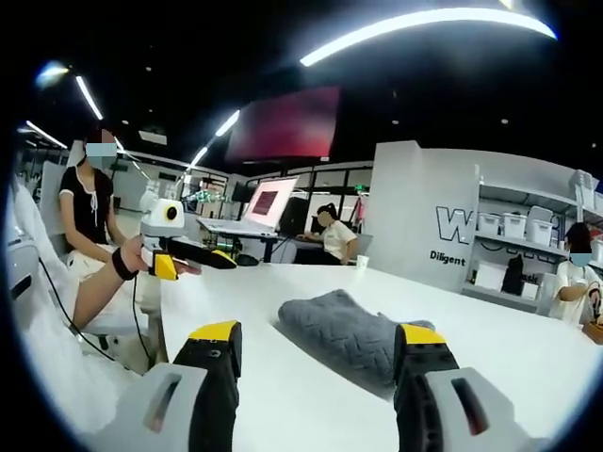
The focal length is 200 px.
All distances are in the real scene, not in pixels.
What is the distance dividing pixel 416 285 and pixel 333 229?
1.50 metres

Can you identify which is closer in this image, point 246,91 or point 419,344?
point 419,344

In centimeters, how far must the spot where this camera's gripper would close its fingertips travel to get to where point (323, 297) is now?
27.1

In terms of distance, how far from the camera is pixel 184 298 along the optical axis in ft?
1.04

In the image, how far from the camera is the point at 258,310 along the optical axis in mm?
371

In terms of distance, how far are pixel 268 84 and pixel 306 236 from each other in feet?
7.43

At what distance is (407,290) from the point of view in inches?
31.45

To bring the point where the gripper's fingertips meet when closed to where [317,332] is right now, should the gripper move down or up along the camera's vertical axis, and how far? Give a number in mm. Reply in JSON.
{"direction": "down", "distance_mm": 86}

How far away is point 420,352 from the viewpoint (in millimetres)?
67

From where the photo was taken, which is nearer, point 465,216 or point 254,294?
point 254,294

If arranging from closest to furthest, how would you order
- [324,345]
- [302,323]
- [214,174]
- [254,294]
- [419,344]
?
[419,344]
[324,345]
[302,323]
[254,294]
[214,174]

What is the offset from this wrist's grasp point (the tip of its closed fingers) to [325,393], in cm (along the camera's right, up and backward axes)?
(0.4, -12.8, -5.0)

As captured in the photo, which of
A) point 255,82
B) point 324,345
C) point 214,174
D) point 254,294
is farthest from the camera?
point 214,174

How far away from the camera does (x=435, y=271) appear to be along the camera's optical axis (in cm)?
234.0

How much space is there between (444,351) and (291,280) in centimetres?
59.9

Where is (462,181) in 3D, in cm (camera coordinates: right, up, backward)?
(210.4, 76.2, -215.1)

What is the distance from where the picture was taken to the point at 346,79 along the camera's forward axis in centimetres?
183.0

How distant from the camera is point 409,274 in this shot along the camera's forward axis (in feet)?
8.54

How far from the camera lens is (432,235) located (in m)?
2.43

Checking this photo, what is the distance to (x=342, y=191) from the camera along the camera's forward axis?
13.736ft

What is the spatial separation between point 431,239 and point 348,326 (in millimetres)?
2699

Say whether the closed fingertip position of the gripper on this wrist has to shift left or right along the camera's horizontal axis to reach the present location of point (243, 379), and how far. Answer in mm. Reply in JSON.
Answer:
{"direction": "left", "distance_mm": 90}

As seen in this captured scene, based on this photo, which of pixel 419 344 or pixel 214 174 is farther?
pixel 214 174

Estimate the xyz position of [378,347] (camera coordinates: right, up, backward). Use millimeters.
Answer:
(84, -144, -218)

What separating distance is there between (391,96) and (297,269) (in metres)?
2.42

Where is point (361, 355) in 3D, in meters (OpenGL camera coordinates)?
(0.062, -0.153, -0.215)

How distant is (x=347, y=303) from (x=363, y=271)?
741mm
